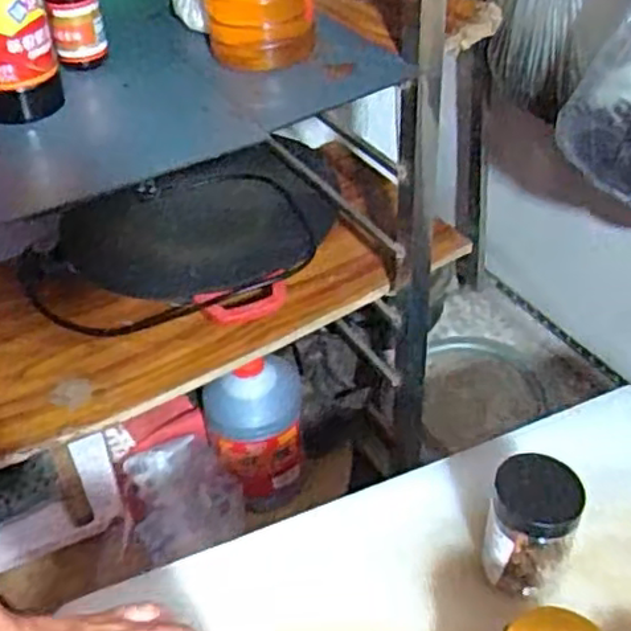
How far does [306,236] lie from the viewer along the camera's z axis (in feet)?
3.29

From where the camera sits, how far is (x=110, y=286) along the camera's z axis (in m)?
1.00

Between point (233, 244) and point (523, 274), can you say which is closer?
point (233, 244)

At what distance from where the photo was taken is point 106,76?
30.46 inches

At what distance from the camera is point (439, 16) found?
2.587 ft

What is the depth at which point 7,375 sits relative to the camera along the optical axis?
0.93m

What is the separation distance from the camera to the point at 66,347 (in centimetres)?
95.7

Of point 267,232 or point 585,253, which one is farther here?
point 585,253

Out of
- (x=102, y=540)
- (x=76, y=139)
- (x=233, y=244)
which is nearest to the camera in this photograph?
(x=76, y=139)

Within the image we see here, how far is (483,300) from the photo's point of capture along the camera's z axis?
137.0cm

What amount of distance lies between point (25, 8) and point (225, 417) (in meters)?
0.56

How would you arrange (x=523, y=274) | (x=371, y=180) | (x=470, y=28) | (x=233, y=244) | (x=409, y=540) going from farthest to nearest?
1. (x=523, y=274)
2. (x=371, y=180)
3. (x=233, y=244)
4. (x=470, y=28)
5. (x=409, y=540)

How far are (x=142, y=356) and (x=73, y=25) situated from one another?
398 mm

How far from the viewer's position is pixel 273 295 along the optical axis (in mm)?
894

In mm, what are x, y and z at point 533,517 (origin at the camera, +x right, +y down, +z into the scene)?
(142, 130, 533)

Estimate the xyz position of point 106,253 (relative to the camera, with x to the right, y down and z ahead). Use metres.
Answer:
(-0.272, -0.081, 1.012)

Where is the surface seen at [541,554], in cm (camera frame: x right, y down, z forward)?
(15.3, 16.1, 55.8)

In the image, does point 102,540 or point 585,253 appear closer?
point 102,540

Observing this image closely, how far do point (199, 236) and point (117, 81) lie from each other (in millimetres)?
310

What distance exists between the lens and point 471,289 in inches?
54.44

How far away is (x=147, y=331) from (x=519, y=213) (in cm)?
62.4

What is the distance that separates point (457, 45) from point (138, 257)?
0.48m

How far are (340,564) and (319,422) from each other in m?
0.58
